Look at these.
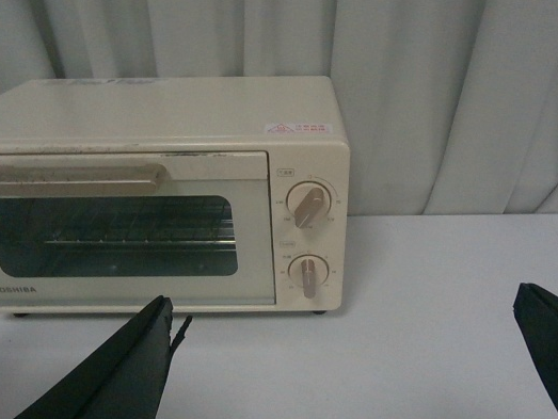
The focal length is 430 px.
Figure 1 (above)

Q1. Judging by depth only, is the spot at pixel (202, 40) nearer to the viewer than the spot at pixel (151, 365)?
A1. No

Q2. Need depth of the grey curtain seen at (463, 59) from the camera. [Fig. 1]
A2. 48 cm

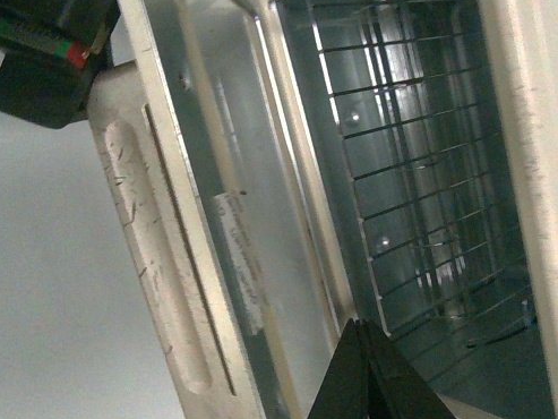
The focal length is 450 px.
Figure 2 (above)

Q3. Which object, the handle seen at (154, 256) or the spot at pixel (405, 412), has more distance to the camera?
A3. The handle seen at (154, 256)

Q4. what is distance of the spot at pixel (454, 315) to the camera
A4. 34 cm

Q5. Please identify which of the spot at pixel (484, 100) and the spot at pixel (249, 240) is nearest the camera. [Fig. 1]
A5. The spot at pixel (249, 240)

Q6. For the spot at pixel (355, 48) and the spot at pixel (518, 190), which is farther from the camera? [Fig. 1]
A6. The spot at pixel (518, 190)

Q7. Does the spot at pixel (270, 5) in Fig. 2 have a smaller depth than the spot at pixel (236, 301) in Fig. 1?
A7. Yes

